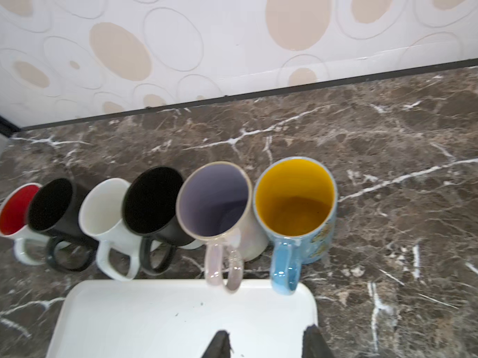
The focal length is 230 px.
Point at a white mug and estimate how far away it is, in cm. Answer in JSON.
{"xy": [104, 208], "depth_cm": 35.0}
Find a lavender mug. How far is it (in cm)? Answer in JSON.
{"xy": [215, 199], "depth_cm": 31.7}
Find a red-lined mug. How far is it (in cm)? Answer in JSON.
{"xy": [19, 210], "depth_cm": 38.8}
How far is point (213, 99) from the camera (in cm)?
49.4
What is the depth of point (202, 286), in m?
0.332
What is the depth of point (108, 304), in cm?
35.4
